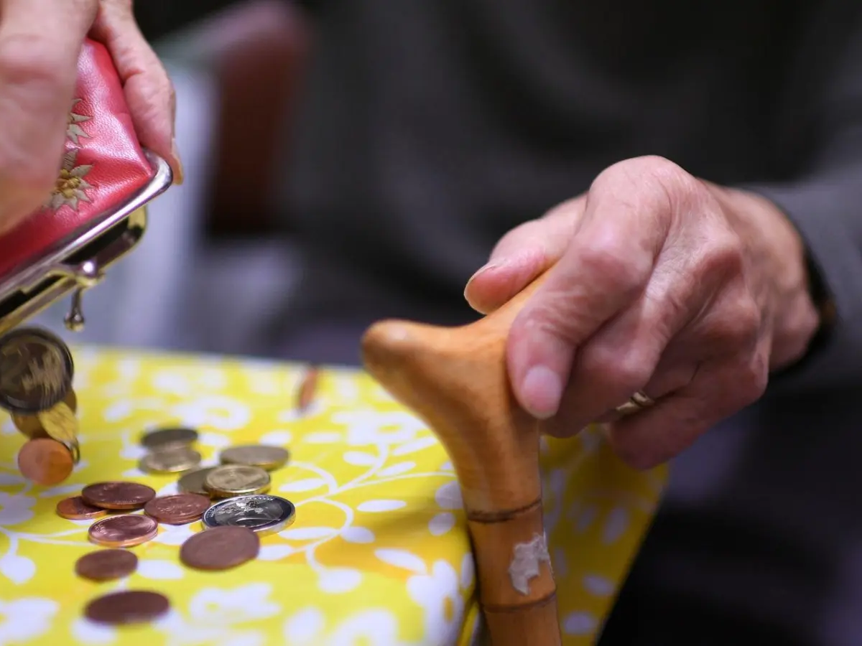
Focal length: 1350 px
From the viewpoint of this photo, the copper coin seen at <128, 607> is 31.8 cm away.
The range from the camera to the leather purse seen at <49, 233> is 35.6 cm.
For the spot at <613, 540> versus the silver coin seen at <252, 513>, closer to the camera is the silver coin seen at <252, 513>.
Between the spot at <794, 482> and the spot at <147, 139>, the one closer to the camera is the spot at <147, 139>.
The z-distance from the camera to the metal purse clasp is 35.7 cm.
